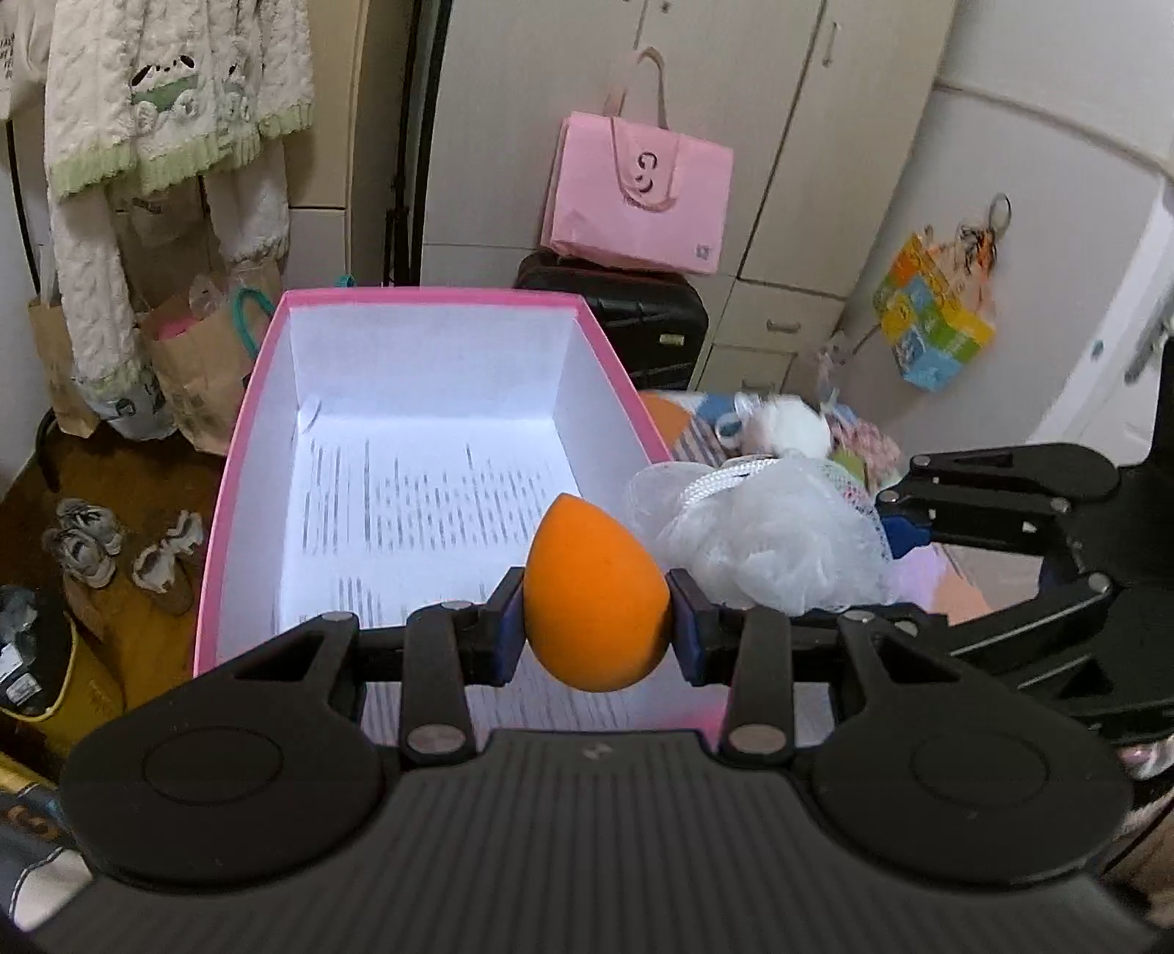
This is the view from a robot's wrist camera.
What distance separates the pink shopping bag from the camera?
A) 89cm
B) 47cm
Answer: A
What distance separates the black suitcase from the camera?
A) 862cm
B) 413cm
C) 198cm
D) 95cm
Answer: D
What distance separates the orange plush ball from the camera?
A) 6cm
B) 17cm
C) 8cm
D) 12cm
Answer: D
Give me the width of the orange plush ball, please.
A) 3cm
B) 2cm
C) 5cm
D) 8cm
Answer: A
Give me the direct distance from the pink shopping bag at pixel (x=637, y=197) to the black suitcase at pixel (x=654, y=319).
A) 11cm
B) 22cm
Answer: B
